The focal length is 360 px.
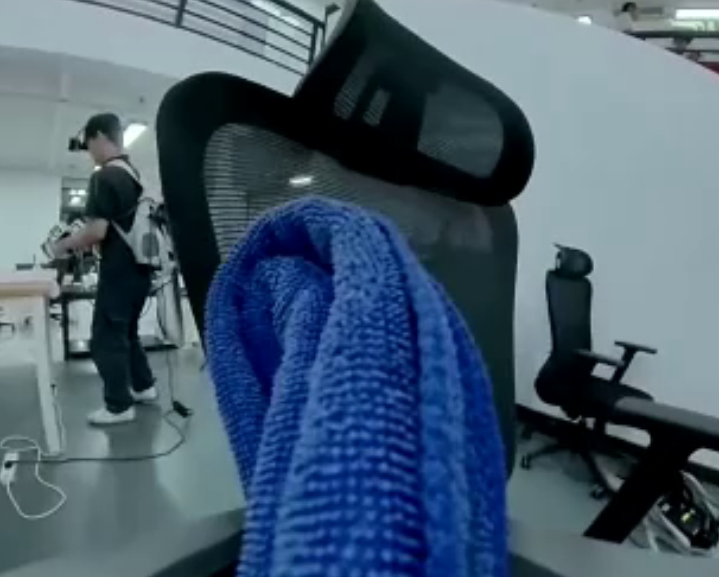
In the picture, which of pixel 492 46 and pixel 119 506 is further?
pixel 492 46

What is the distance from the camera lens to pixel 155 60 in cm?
250.3

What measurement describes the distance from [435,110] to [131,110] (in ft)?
13.67

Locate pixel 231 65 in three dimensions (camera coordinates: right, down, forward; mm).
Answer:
(-1158, -2094, 2969)

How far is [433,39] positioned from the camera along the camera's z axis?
2.66 meters

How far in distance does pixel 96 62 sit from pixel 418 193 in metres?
3.25

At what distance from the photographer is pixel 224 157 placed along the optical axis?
0.852ft

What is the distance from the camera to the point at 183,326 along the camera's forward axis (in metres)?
2.96

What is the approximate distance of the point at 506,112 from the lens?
44.0 cm

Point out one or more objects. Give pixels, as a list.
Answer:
- cloth (378, 518)

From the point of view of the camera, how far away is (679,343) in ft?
5.30

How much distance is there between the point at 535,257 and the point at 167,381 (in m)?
2.58

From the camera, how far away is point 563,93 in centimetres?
204.1

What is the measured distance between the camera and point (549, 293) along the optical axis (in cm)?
172.1

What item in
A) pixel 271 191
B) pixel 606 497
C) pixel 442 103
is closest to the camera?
pixel 271 191

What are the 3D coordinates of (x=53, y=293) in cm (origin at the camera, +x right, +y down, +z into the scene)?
(-137.0, -1.1, 130.5)

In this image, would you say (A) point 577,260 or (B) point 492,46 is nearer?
(A) point 577,260

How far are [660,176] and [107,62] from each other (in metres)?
3.88
